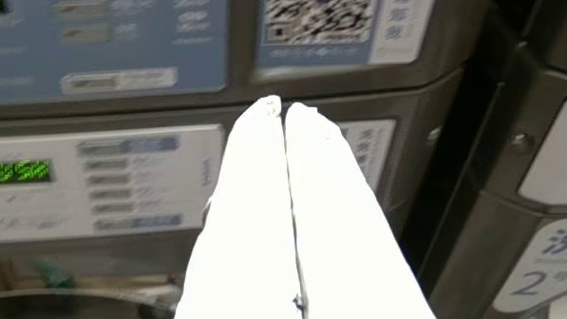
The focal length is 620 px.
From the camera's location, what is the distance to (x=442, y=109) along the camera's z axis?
468 mm

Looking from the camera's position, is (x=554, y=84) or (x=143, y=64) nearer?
(x=143, y=64)

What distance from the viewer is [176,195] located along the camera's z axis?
0.448m

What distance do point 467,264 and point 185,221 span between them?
293 millimetres

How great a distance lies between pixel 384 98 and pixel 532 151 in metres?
0.152

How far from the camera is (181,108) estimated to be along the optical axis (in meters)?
0.391

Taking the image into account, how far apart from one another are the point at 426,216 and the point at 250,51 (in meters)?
0.325

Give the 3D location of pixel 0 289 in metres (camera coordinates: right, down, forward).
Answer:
(-0.248, 0.113, 0.522)

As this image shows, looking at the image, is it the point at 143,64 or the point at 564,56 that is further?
the point at 564,56

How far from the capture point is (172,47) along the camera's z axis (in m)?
0.353

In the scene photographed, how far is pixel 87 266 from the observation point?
50.2cm

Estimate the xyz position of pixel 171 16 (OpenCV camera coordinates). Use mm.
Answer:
(-62, -78, 337)

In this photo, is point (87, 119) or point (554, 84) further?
point (554, 84)

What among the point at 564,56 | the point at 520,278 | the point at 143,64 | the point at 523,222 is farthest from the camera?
the point at 520,278

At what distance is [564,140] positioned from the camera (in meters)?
0.486

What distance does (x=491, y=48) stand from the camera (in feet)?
1.619

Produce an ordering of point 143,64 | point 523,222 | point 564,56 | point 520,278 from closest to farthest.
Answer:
1. point 143,64
2. point 564,56
3. point 523,222
4. point 520,278

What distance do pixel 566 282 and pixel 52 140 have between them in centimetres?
49.6

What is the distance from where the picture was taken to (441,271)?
2.117 ft

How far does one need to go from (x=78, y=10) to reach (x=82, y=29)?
12 mm

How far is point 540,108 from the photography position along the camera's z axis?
1.571 feet

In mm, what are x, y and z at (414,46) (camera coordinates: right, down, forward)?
(80, -71, 396)

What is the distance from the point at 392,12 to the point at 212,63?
11.0 cm
